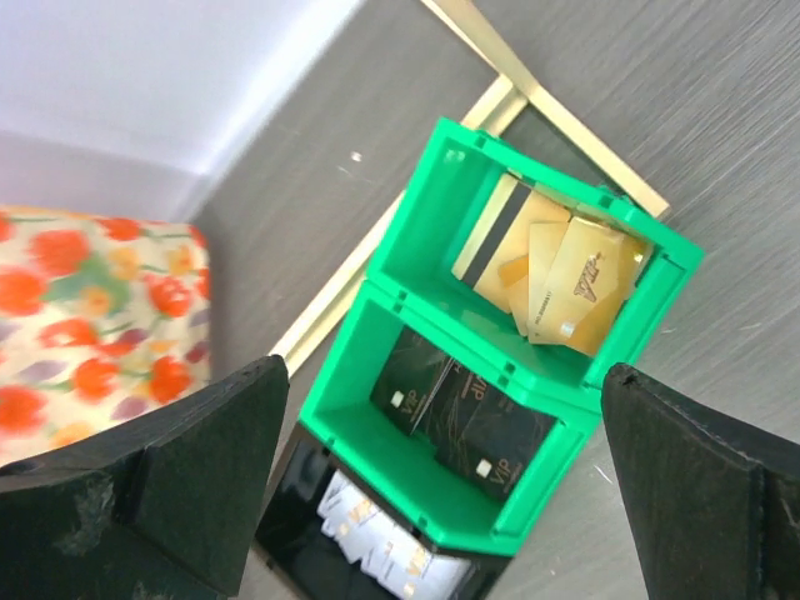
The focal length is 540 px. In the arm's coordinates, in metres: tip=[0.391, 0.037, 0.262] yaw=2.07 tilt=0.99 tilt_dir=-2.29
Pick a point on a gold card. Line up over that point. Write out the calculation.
Gold card: pixel (600, 259)
Spot straight below the gripper: (617, 342)
Offset right in the image ≈ -0.008 m
Offset up in the image ≈ 0.058 m
Image right, in the arm's axes = (cos(yaw), sin(yaw)) = (cos(2.07), sin(2.07)) = (-0.479, 0.878)
Image up, in the arm's axes = (-sin(yaw), cos(yaw)) = (-0.878, -0.479)
Move = offset right × image right + offset up × image up = -0.008 × (-0.479, 0.878) + 0.058 × (-0.878, -0.479) = (-0.047, -0.035) m
Target = tip + move = (0.391, 0.037) + (-0.047, -0.035) = (0.344, 0.002) m
Length of the move = √((-0.047)² + (-0.035)²) = 0.059 m
Lined up before the move (within 0.02 m)? 0.059 ≥ 0.02, so no
